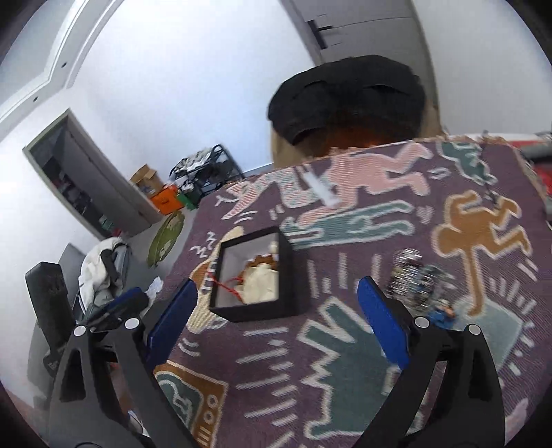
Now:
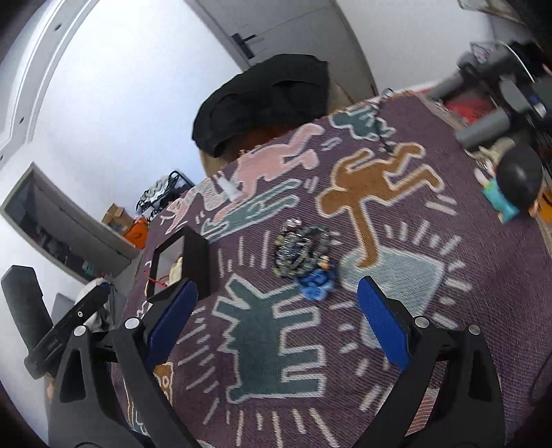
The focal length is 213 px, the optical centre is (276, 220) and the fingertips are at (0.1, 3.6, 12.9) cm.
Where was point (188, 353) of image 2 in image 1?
[254, 378]
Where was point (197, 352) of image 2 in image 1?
[271, 380]
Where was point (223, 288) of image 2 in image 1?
[315, 311]
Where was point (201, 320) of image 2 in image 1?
[281, 343]
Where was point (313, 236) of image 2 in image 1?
[434, 275]
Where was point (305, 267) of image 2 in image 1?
[428, 309]
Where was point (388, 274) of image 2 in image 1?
[487, 325]
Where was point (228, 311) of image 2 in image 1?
[322, 340]
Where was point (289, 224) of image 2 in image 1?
[409, 255]
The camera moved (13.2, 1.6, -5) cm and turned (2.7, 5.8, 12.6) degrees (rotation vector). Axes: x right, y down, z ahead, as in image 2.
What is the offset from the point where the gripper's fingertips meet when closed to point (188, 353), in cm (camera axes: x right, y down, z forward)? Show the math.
In image 1: (254, 378)
Lens distortion: too large to triangulate
Estimated depth ≈ 25.8 cm
Right of the camera ≈ -13.5 cm
Down from the camera ≈ 20.4 cm
Offset = (right, down, depth) − fingertips = (-13.5, 20.4, 25.8) − (0.1, 3.6, 12.9) = (-13.6, 16.8, 12.9) cm
Between the fingers? no
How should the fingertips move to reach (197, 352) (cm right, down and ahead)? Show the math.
In image 1: (271, 380)
Lens distortion: too large to triangulate
Estimated depth ≈ 25.2 cm
Right of the camera ≈ -11.5 cm
Down from the camera ≈ 19.4 cm
Offset = (right, down, depth) − fingertips = (-11.5, 19.4, 25.2) − (0.1, 3.6, 12.9) = (-11.6, 15.8, 12.3) cm
Between the fingers? no
